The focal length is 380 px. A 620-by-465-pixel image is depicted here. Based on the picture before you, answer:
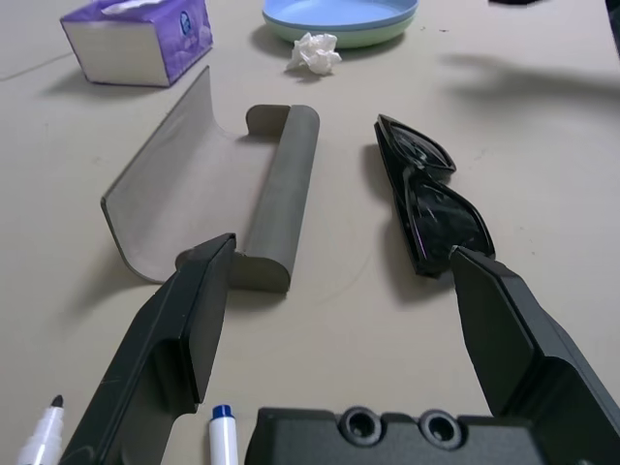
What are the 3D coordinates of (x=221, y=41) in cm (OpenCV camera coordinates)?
(-10.9, -23.9, 47.0)

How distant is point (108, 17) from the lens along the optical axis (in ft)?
1.121

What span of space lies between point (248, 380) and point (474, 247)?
134mm

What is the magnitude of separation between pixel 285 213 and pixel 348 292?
2.11 inches

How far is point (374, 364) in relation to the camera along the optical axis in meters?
0.171

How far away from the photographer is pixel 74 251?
222mm

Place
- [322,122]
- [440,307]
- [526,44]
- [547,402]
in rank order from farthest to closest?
[526,44] → [322,122] → [440,307] → [547,402]

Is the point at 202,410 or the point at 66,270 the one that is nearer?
the point at 202,410

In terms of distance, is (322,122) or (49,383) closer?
(49,383)

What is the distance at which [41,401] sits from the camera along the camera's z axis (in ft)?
0.528

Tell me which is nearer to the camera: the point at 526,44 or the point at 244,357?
the point at 244,357

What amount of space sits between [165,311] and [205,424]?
92 millimetres

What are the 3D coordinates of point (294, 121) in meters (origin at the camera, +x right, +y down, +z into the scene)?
(-0.011, -0.080, 0.271)

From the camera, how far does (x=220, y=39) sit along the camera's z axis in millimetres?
476

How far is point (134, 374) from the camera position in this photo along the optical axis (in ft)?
0.230

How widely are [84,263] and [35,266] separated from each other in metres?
0.027

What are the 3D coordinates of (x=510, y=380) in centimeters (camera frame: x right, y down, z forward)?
(4.6, 3.3, 8.7)

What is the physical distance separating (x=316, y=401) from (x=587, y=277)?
0.159m

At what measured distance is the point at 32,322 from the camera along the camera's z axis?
0.618 ft

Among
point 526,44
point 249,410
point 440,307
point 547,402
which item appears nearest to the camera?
point 547,402

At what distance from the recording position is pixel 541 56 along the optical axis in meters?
0.414

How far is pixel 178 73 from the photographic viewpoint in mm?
388

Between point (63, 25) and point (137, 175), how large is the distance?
0.853 ft
